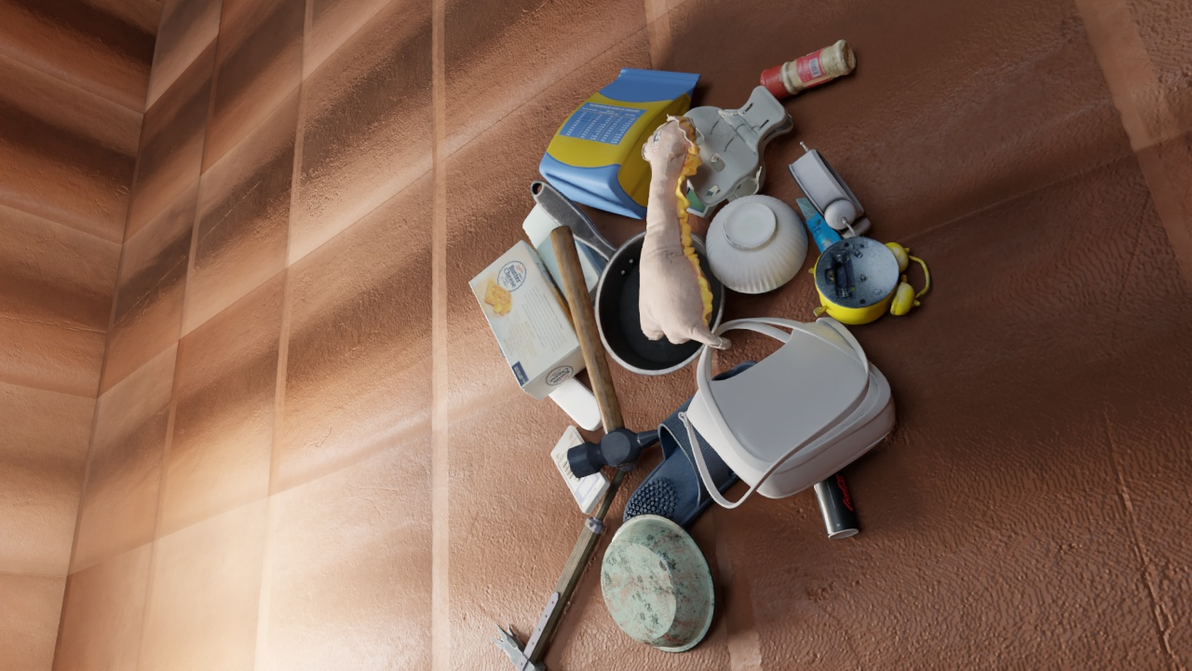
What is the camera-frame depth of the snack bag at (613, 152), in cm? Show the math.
Opposite edges: (646, 68), (588, 206)
Real span across the view ≈ 20.5 cm
Span in the image = √((646 - 588)² + (206 - 68)²) = 150 px
Focal length ≈ 850 px
Distance from the camera = focal length · real span / span in the image = 850 · 20.5 / 150 = 116.2 cm
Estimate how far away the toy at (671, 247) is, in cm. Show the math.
Opposite edges: (668, 116), (705, 345)
Real span across the view ≈ 26.5 cm
Span in the image = √((705 - 668)² + (345 - 116)²) = 232 px
Distance from the camera = focal length · real span / span in the image = 850 · 26.5 / 232 = 97.1 cm
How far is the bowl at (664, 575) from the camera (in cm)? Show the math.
Opposite edges: (657, 514), (657, 648)
Real span across the view ≈ 15.0 cm
Span in the image = 648 - 514 = 134 px
Distance from the camera = focal length · real span / span in the image = 850 · 15.0 / 134 = 95.1 cm
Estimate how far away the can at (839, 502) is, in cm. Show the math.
Opposite edges: (829, 476), (846, 538)
Real span across the view ≈ 6.4 cm
Span in the image = √((846 - 829)² + (538 - 476)²) = 64 px
Distance from the camera = focal length · real span / span in the image = 850 · 6.4 / 64 = 85.0 cm
